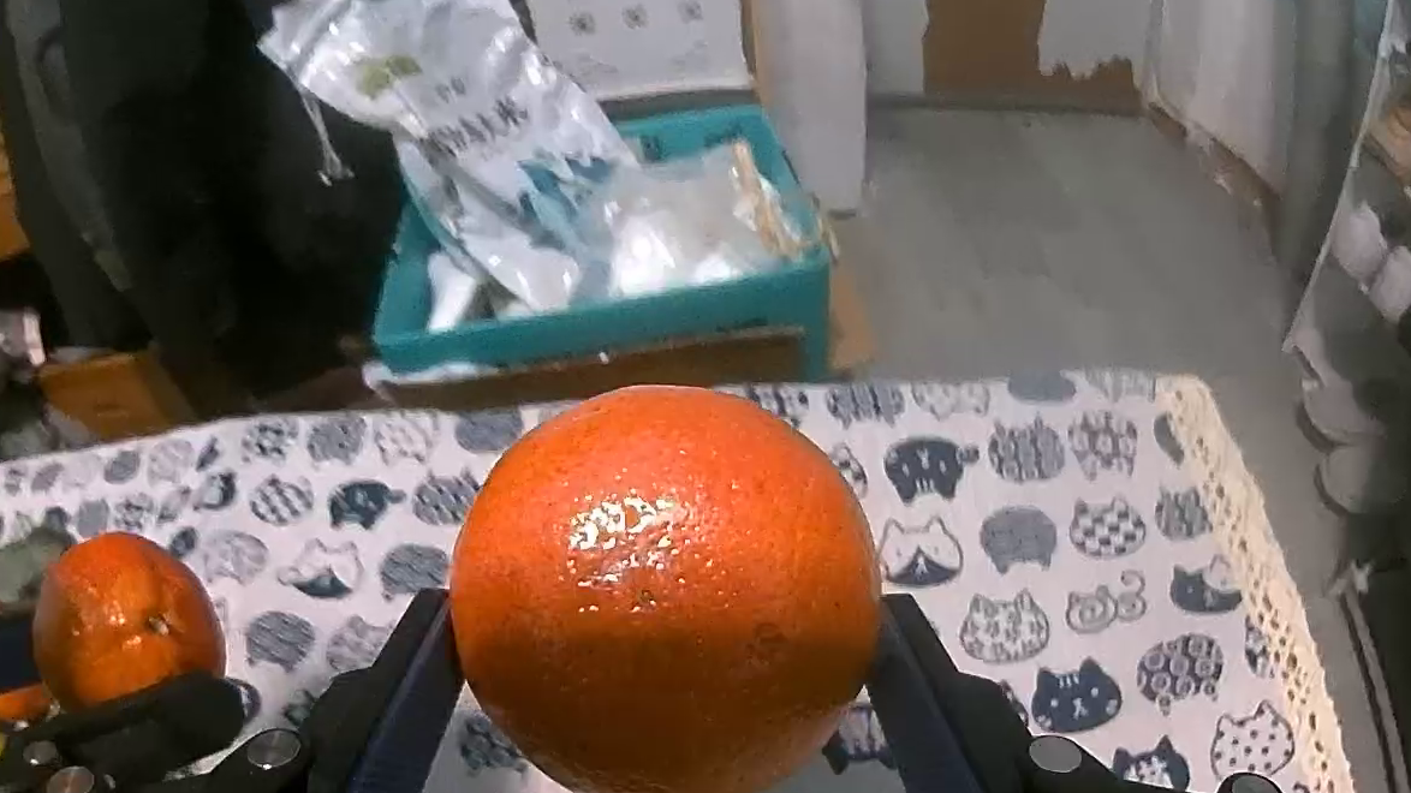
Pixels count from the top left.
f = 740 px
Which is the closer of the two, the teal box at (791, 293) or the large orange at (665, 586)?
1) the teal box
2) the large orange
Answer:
2
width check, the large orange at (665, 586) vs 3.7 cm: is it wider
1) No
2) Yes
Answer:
2
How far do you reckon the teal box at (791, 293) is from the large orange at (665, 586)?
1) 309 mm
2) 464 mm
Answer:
2
